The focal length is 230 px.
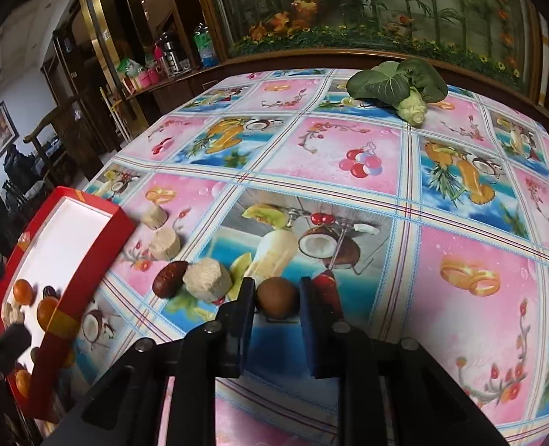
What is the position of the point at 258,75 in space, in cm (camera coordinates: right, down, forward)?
(-3.5, -33.6, 43.9)

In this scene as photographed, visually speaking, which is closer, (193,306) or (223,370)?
(223,370)

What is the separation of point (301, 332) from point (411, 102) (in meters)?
0.27

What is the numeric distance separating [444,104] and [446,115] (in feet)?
0.10

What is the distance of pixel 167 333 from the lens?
122 millimetres

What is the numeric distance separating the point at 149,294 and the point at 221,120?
0.28 metres

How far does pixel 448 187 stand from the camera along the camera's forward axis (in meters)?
0.15

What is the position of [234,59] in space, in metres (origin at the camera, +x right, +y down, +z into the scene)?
(-0.233, -0.949, 1.060)

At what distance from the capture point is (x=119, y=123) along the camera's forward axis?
150.5 centimetres

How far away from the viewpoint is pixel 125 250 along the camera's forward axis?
0.18 meters

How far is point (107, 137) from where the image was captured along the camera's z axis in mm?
2504

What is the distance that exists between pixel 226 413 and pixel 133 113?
91.09 inches

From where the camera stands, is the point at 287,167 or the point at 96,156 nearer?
the point at 287,167

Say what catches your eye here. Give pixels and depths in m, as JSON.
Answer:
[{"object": "leafy green vegetable", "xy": [395, 82], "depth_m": 0.214}, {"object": "red tray", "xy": [92, 260], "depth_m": 0.150}, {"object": "dark red date", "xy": [168, 277], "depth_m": 0.134}, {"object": "small round brown fruit", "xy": [277, 298], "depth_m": 0.108}]

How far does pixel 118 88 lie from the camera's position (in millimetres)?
1405

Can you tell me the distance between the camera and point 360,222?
14.9 centimetres

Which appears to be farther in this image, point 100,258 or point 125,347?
point 100,258

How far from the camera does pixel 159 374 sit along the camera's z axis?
2.26 inches
